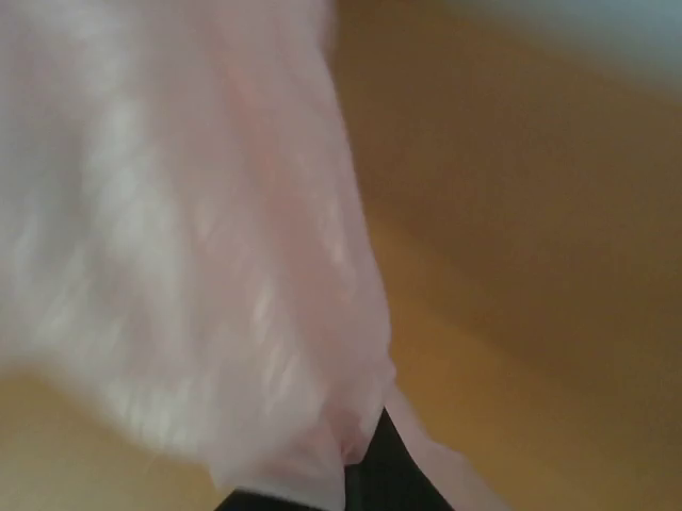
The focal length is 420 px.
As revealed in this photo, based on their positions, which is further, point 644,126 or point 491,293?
point 644,126

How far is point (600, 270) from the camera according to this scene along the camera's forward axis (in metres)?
0.30

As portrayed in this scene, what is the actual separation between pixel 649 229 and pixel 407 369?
213 millimetres

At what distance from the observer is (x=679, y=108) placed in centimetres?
35.2

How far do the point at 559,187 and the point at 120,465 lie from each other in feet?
1.20

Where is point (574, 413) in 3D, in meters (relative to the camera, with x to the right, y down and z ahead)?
(0.148, 0.101, 0.261)

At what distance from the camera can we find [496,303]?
289 mm

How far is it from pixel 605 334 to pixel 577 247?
0.07 metres

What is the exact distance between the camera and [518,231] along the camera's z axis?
31.0cm

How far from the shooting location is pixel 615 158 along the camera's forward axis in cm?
33.4

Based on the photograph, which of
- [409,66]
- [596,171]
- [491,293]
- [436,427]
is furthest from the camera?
[409,66]

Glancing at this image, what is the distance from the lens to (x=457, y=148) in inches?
13.41

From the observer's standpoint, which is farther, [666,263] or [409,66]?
[409,66]

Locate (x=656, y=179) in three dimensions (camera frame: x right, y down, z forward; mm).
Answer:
(250, -59, 325)

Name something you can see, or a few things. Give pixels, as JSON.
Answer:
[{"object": "bag", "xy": [193, 245]}]

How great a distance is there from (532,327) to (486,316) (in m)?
0.03

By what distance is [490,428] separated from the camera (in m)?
0.26

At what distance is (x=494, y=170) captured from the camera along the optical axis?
332 millimetres
